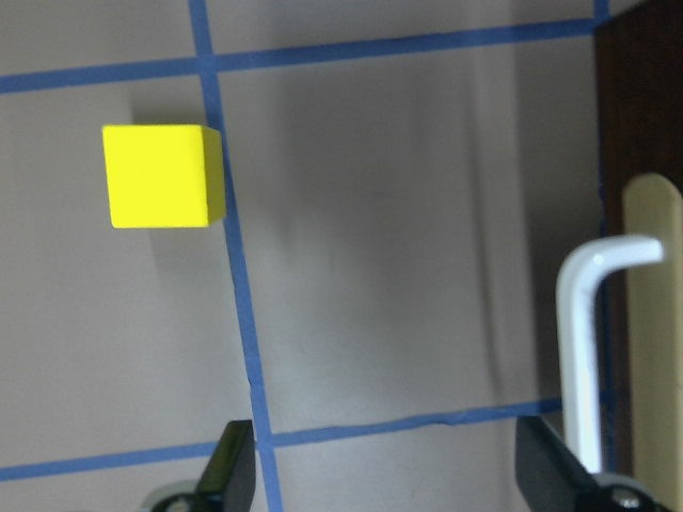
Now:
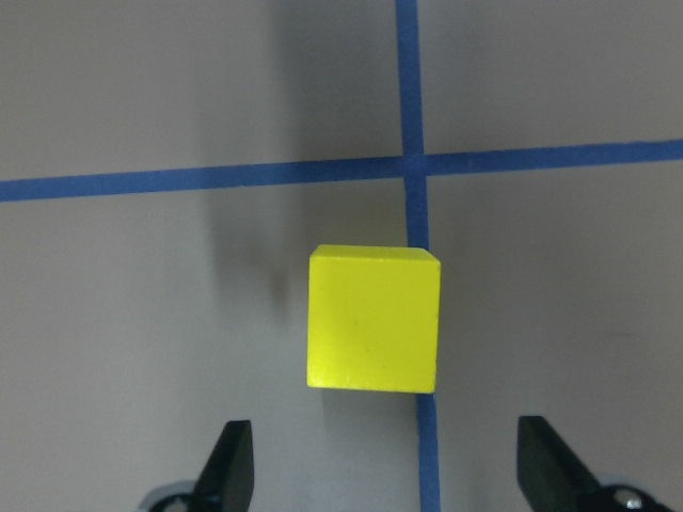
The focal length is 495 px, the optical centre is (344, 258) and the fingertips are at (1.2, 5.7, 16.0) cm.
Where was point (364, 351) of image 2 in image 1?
[149, 198]
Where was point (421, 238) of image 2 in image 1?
[217, 124]
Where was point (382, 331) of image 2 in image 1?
[161, 181]
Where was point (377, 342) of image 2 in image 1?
[158, 190]
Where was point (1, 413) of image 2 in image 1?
out of view
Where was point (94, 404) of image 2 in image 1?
out of view
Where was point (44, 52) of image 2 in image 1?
out of view
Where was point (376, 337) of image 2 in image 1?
[157, 186]
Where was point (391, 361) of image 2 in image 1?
[170, 203]
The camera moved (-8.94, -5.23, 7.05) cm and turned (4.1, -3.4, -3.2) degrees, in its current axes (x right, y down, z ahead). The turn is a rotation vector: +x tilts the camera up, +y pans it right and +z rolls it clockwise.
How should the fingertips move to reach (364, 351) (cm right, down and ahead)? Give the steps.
In image 1: (149, 198)
Lens distortion: small
Corrected for the turn = (149, 198) rotated by (-4.1, 3.4, 3.2) degrees = (186, 225)
Shift in x = 186 − 364 = -178 px
Pixels from centre = 186 − 344 = -158 px
Depth = (focal length × move right − pixels from centre × move ahead) ÷ shift = (495 × (-8.94) − (-158) × 7.05) ÷ (-178) = (-4425.3 − (-1113.9)) ÷ (-178) = -3311.4 ÷ (-178) = 18.6 cm
Right of the camera = (x − centre x) × depth ÷ focal length = (364 − 344) × 18.6 ÷ 495 = 0.8 cm
Down from the camera = (y − centre y) × depth ÷ focal length = (351 − 258) × 18.6 ÷ 495 = 3.5 cm
From the fingertips = (right, down, depth) − fingertips = (0.8, 3.5, 18.6) − (1.2, 5.7, 16.0) = (-0.4, -2.2, 2.6) cm
Would the fingertips close on that exact spot? no
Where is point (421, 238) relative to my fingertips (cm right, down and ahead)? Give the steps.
In image 1: (217, 124)
Lens distortion: small
Corrected for the turn = (217, 124) rotated by (-4.1, 3.4, 3.2) degrees = (256, 157)
Shift in x = 256 − 421 = -165 px
Pixels from centre = 256 − 344 = -88 px
Depth = (focal length × move right − pixels from centre × move ahead) ÷ shift = (495 × (-8.94) − (-88) × 7.05) ÷ (-165) = (-4425.3 − (-620.4)) ÷ (-165) = -3804.9 ÷ (-165) = 23.1 cm
Right of the camera = (x − centre x) × depth ÷ focal length = (421 − 344) × 23.1 ÷ 495 = 3.6 cm
Down from the camera = (y − centre y) × depth ÷ focal length = (238 − 258) × 23.1 ÷ 495 = -0.9 cm
From the fingertips = (right, down, depth) − fingertips = (3.6, -0.9, 23.1) − (1.2, 5.7, 16.0) = (2.4, -6.6, 7.1) cm
Would the fingertips close on that exact spot? no
